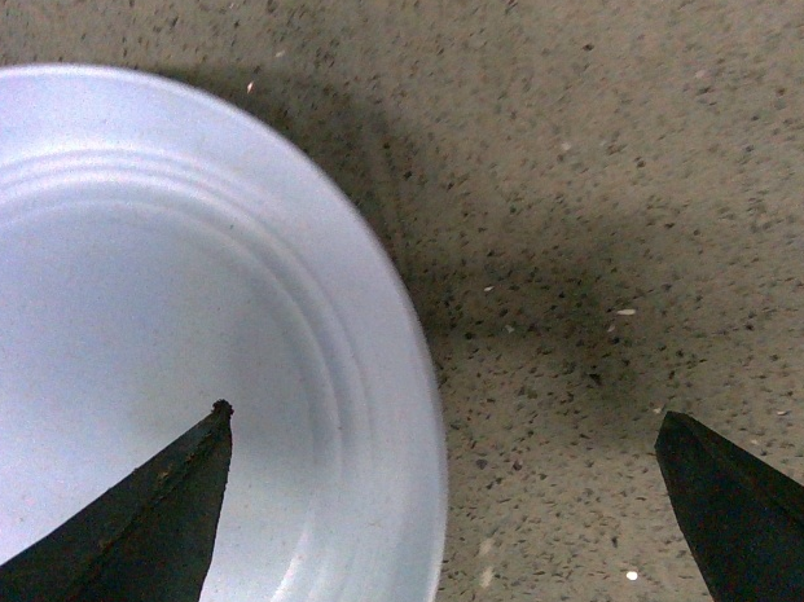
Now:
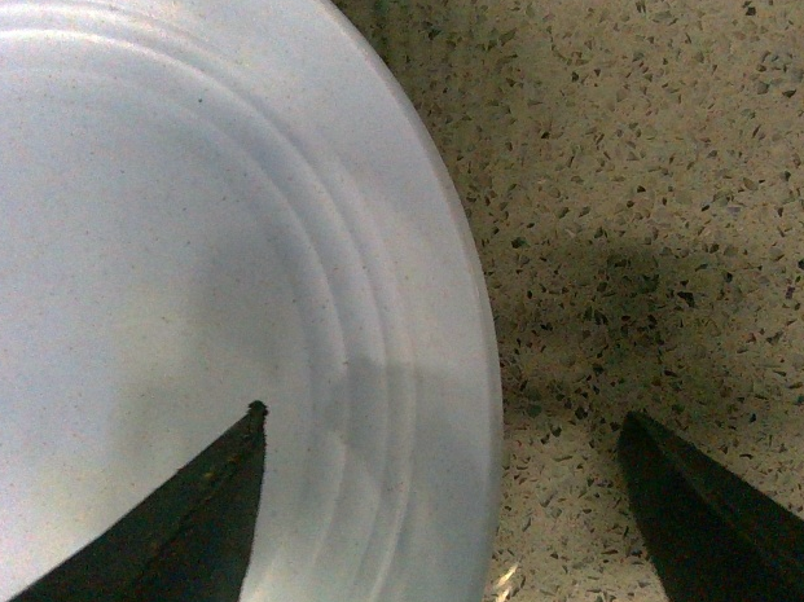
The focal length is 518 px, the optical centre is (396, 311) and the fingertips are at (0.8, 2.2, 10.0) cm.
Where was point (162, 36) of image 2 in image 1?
[205, 180]
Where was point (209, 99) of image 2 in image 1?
[238, 225]
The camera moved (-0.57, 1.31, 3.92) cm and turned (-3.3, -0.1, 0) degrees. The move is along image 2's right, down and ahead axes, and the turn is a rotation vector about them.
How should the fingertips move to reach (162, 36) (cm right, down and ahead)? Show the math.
Match in image 1: (205, 180)
Lens distortion: small
Corrected for the turn = (205, 180) rotated by (3.3, 0.1, 0) degrees = (203, 148)
Disparity in y = 148 - 36 = 112 px
Pixels from centre = 148 - 311 = -163 px
Depth = (focal length · move down - pixels from centre · move ahead) / disparity = (518 · 1.31 - (-163) · 3.92) / 112 = (678.58 - (-638.96)) / 112 = 1317.54 / 112 = 11.8 cm
Right of the camera ≈ -5.4 cm
Down from the camera ≈ -6.4 cm
From the fingertips = (right, down, depth) - fingertips = (-5.4, -6.4, 11.8) - (0.8, 2.2, 10.0) = (-6.2, -8.6, 1.8) cm
Between the fingers? no
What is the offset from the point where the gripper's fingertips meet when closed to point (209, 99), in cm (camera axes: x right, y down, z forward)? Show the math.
Match in image 1: (238, 225)
Lens distortion: small
Corrected for the turn = (238, 225) rotated by (3.3, 0.1, 0) degrees = (237, 194)
Disparity in y = 194 - 99 = 95 px
Pixels from centre = 194 - 311 = -117 px
Depth = (focal length · move down - pixels from centre · move ahead) / disparity = (518 · 1.31 - (-117) · 3.92) / 95 = (678.58 - (-458.64)) / 95 = 1137.22 / 95 = 12.0 cm
Right of the camera = (x - centre x) · depth / focal length = (209 - 396) · 12.0 / 518 = -4.3 cm
Down from the camera = (y - centre y) · depth / focal length = (99 - 311) · 12.0 / 518 = -4.9 cm
From the fingertips = (right, down, depth) - fingertips = (-4.3, -4.9, 12.0) - (0.8, 2.2, 10.0) = (-5.1, -7.1, 2.0) cm
Between the fingers? no
